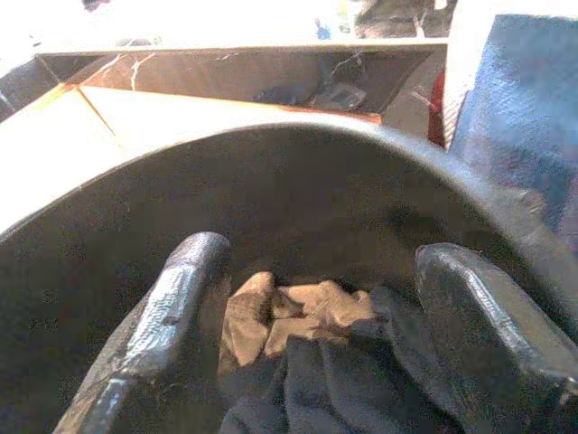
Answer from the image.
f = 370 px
As far as I can tell, point (198,278) is 3 in from the camera.
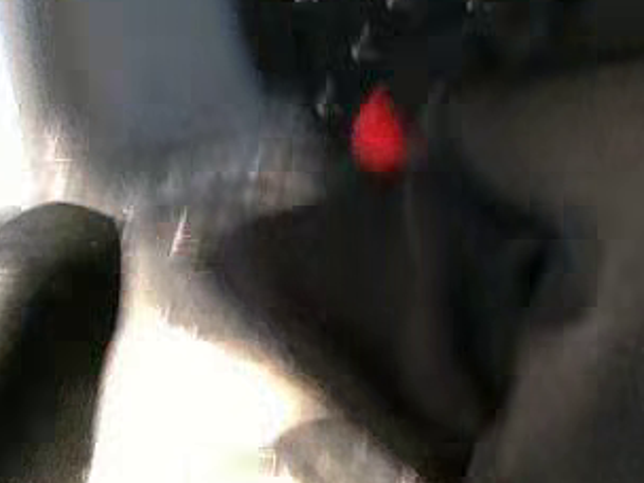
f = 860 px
As far as I can tell, point (236,212) is 8 in from the camera.
